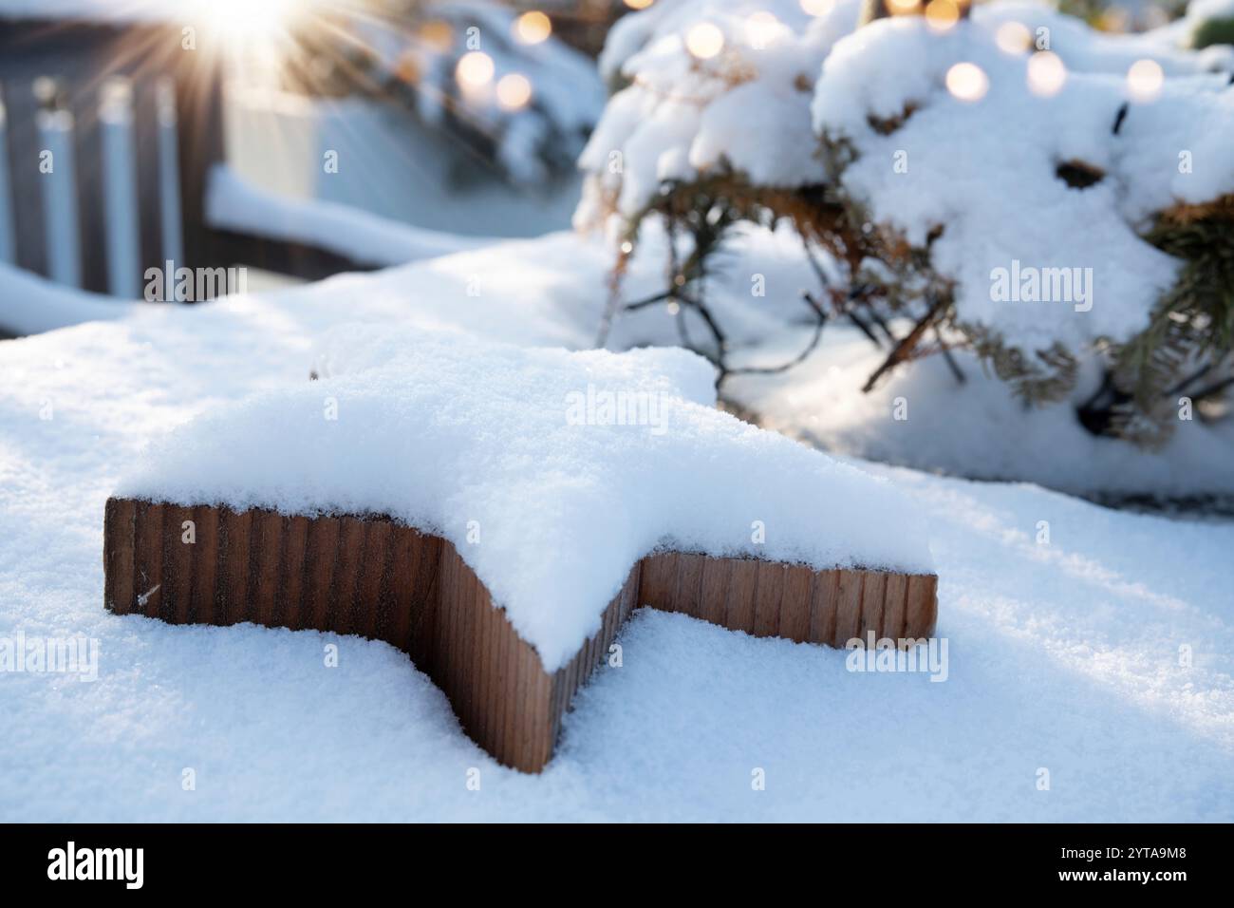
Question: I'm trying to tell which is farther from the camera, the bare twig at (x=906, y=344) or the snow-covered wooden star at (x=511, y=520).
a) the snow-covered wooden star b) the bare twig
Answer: b) the bare twig

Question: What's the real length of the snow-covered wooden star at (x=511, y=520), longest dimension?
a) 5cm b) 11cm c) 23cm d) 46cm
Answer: c) 23cm

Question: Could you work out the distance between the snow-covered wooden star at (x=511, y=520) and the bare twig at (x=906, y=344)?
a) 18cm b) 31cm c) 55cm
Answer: b) 31cm

